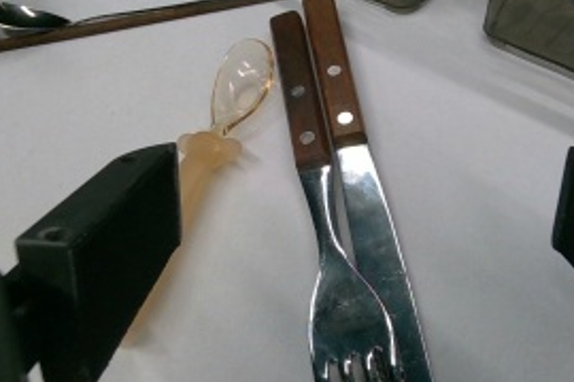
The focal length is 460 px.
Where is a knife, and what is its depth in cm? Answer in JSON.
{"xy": [375, 242], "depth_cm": 14.9}
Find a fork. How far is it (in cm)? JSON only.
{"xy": [349, 327], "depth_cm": 13.1}
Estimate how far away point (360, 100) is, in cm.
19.7
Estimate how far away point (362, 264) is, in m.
0.144
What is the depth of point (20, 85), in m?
0.233
